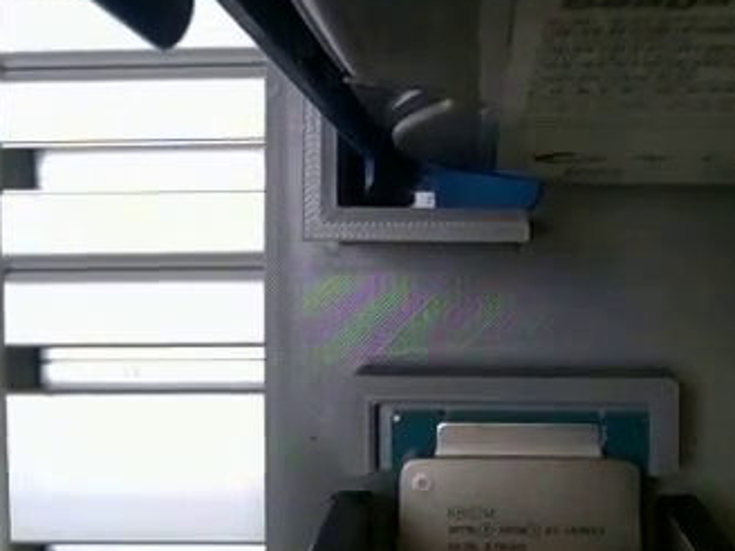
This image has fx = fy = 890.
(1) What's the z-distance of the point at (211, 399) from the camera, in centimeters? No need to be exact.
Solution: ~18 centimeters
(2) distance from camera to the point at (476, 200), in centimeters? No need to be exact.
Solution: ~15 centimeters
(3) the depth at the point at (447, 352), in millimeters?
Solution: ~164 millimeters
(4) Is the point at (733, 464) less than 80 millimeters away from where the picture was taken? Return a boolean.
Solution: false
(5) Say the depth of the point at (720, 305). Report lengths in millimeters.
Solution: ~158 millimeters
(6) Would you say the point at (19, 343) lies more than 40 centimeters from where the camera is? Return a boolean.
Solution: false
